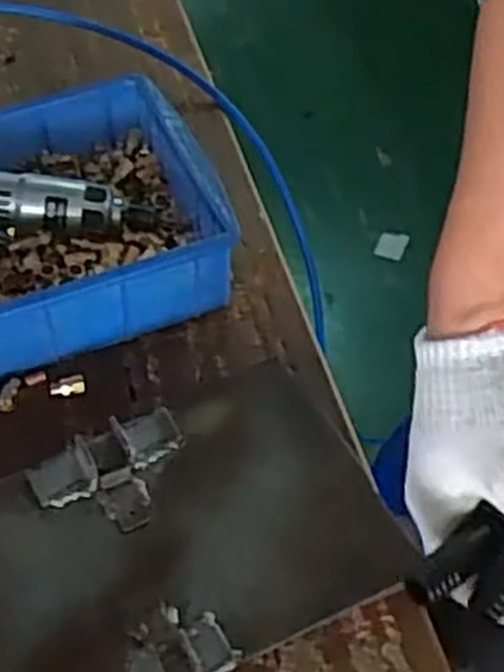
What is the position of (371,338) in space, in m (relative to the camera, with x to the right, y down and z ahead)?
(0.212, 0.005, 1.705)

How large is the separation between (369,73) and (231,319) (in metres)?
1.47

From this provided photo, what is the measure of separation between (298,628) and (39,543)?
0.538 feet

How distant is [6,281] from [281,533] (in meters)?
0.28

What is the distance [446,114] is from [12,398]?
153.1 cm

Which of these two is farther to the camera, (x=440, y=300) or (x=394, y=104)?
(x=394, y=104)

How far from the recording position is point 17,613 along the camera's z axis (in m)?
0.55

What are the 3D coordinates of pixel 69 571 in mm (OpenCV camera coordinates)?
(-110, 142, 564)

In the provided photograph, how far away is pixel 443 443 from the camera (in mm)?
448

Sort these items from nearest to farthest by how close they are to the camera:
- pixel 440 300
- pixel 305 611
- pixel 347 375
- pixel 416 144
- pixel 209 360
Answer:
pixel 440 300 → pixel 305 611 → pixel 209 360 → pixel 347 375 → pixel 416 144

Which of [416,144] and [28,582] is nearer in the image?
[28,582]

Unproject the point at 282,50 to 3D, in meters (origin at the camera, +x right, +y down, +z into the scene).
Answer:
(0.068, -0.634, 2.102)

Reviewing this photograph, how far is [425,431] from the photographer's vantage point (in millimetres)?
457

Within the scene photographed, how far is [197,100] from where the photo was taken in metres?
0.86

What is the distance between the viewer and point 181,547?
576 mm

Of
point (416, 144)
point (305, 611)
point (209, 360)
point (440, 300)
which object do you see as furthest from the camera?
point (416, 144)

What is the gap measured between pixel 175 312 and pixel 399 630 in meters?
0.27

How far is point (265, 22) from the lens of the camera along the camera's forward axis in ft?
7.15

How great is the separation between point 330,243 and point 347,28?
0.65 m

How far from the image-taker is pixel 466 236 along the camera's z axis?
1.460 ft

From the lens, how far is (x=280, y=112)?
2.02 m

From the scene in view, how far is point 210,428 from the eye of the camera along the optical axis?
0.63 m

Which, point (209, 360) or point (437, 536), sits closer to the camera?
point (437, 536)
